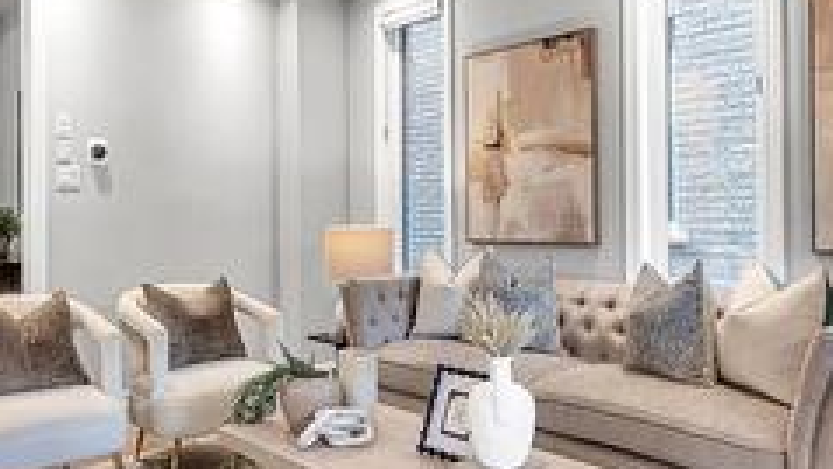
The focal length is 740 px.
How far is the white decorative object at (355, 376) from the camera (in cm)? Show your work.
Endpoints: (358, 348), (357, 408)
Physical size ≈ 20.4 cm
Size in pixels = √((358 − 357)² + (408 − 348)²) = 60 px
Depth = focal length × physical size ÷ size in pixels = 740 × 20.4 ÷ 60 = 251.6 cm
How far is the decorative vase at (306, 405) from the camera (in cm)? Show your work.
Endpoints: (278, 401), (342, 401)
Physical size ≈ 21.1 cm
Size in pixels = 342 − 278 = 64 px
Depth = focal length × physical size ÷ size in pixels = 740 × 21.1 ÷ 64 = 244.0 cm
